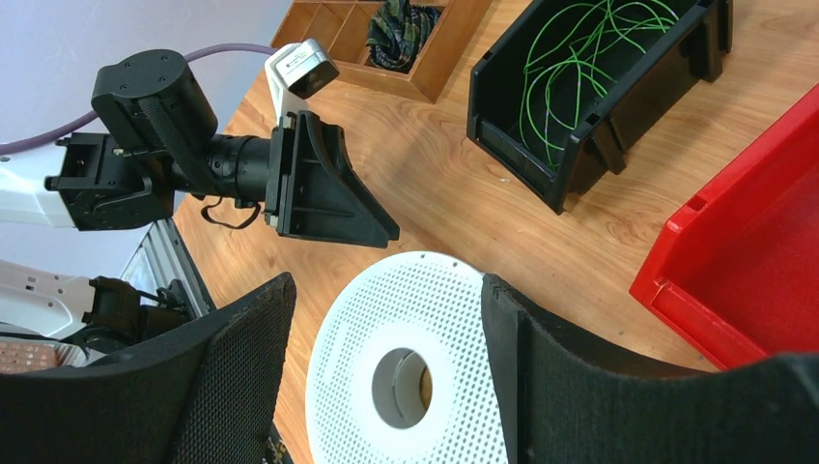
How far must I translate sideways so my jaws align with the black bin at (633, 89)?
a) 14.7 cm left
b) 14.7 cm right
b
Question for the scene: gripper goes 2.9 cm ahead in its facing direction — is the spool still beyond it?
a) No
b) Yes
b
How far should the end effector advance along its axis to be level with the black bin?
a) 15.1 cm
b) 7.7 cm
a
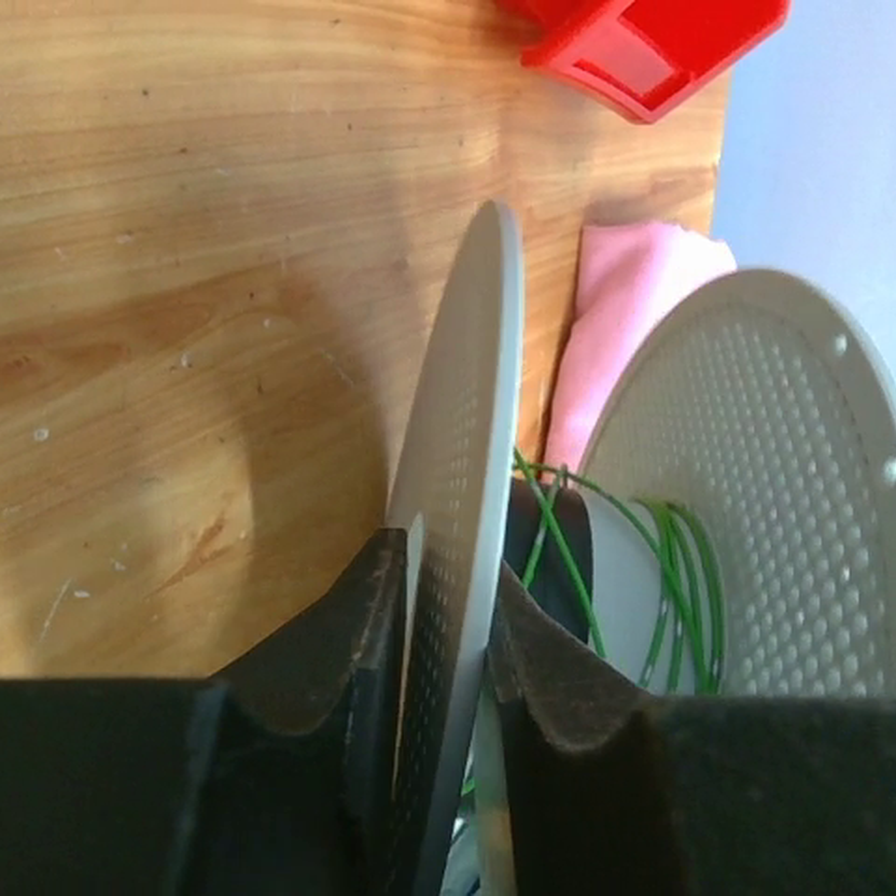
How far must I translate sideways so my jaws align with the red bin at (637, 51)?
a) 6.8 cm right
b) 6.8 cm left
a
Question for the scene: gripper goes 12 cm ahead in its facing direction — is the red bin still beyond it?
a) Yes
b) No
a
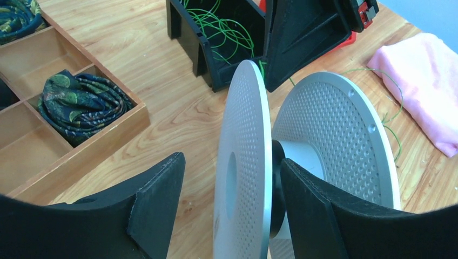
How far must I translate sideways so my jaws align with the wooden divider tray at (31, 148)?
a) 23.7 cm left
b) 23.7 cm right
a
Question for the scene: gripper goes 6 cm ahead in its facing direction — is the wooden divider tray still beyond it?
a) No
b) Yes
b
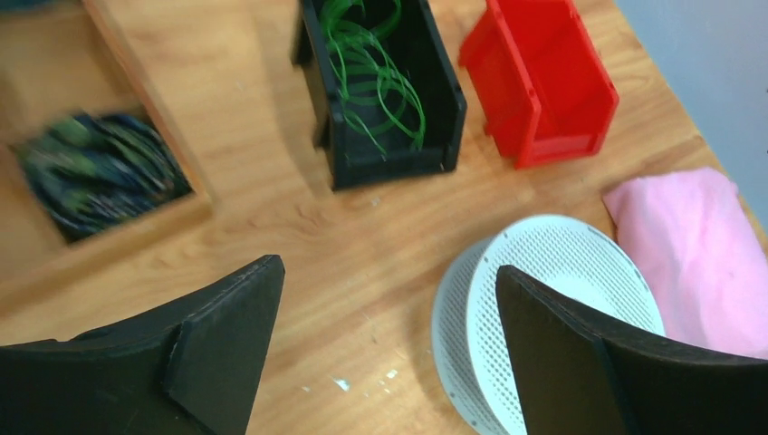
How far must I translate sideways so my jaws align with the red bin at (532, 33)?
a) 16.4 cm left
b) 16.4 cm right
b
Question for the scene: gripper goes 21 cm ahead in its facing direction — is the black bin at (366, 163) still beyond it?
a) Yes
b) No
b
